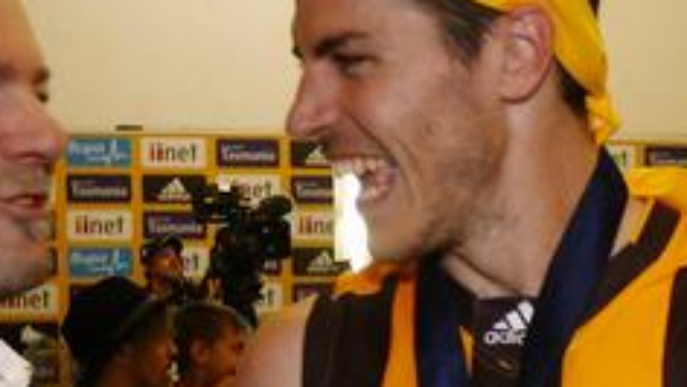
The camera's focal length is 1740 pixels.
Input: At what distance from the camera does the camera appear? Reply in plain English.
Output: Maybe 3.76 m.
